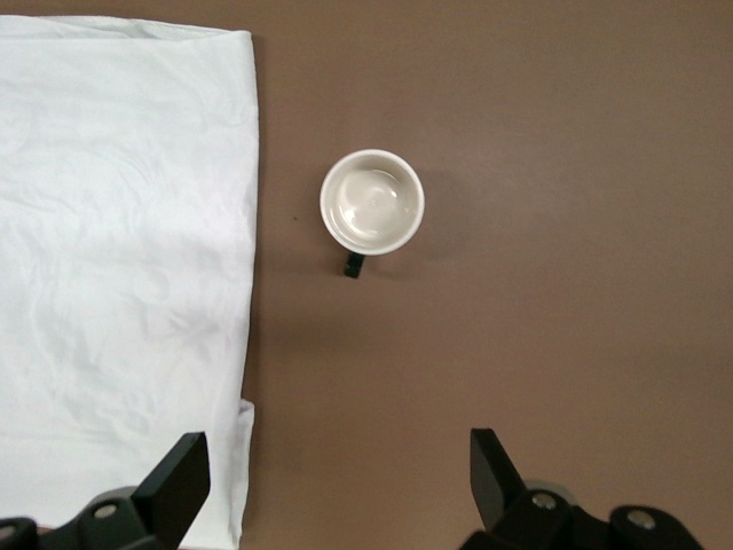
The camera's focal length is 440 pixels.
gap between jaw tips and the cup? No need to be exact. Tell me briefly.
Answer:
Approximately 0.35 metres.
